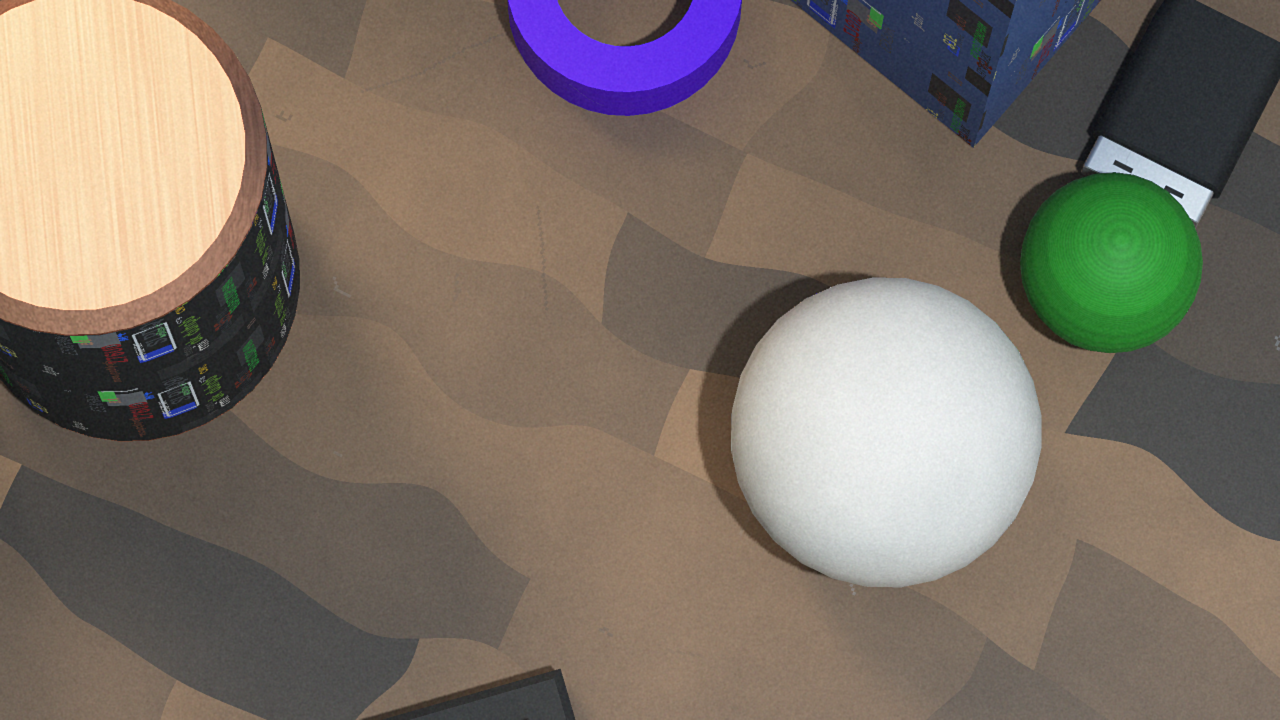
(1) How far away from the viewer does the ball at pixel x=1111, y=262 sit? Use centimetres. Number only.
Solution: 98.0
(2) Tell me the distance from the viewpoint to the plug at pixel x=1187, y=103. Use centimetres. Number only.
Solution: 101.8
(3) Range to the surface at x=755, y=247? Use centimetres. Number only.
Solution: 102.1
